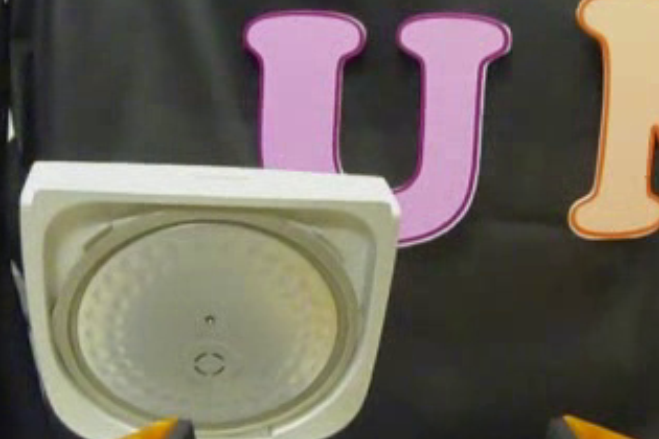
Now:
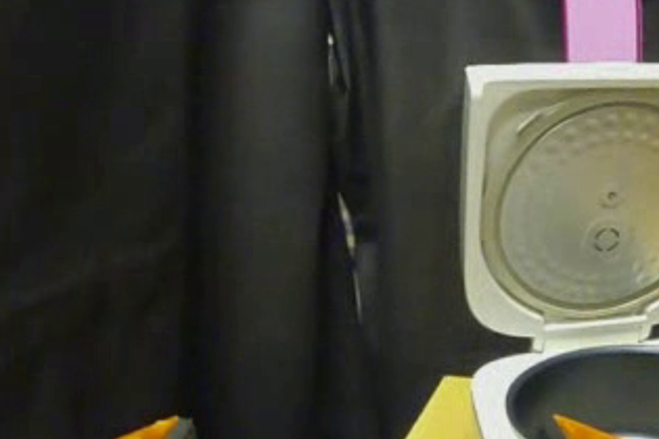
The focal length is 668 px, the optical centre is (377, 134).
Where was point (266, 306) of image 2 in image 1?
out of view
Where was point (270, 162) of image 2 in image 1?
out of view
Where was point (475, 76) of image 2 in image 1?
[36, 172]
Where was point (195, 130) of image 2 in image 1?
out of view
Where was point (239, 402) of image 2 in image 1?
out of view
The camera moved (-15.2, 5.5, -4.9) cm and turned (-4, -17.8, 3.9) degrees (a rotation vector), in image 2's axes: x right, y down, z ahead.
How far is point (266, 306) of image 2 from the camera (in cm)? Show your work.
Same point in image 1: out of view, so can't triangulate
Depth ≈ 75.6 cm
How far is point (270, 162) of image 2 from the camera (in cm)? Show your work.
Same point in image 1: out of view, so can't triangulate
Depth ≈ 76.1 cm
